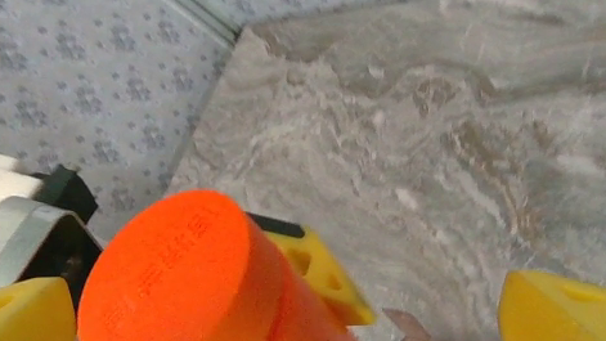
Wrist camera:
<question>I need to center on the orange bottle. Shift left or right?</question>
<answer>left</answer>
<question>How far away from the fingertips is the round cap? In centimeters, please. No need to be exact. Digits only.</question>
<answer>3</answer>
